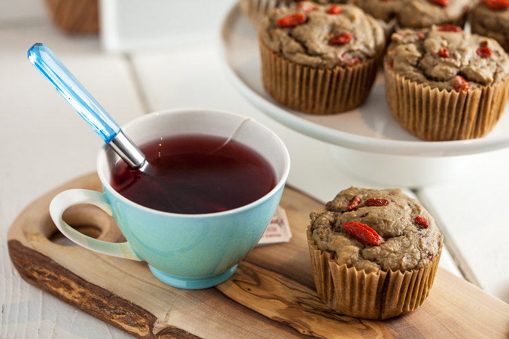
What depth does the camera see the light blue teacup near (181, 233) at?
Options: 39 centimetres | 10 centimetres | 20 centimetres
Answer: 39 centimetres
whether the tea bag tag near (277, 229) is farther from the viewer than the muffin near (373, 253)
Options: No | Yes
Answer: Yes
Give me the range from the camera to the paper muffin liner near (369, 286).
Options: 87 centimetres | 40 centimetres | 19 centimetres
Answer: 40 centimetres
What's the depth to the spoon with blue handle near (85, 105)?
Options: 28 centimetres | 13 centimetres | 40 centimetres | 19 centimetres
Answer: 40 centimetres
